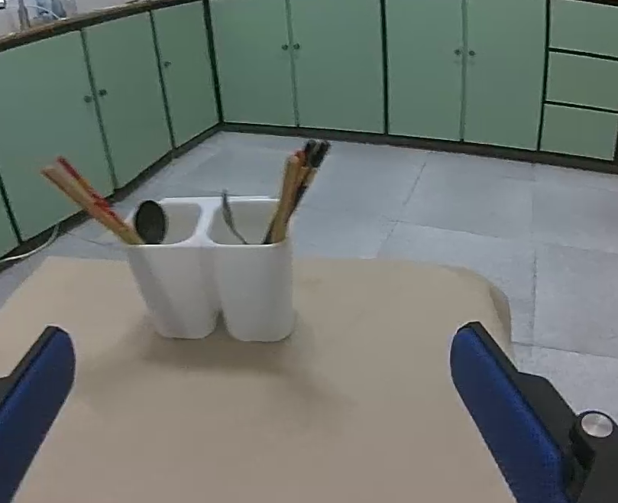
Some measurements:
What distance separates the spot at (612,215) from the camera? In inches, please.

About 58.9 in.

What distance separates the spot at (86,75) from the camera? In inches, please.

About 59.8 in.

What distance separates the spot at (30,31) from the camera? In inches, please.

About 49.4 in.

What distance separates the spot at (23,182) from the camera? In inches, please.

About 54.9 in.

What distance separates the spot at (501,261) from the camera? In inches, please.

About 53.2 in.

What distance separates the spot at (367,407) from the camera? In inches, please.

About 14.4 in.

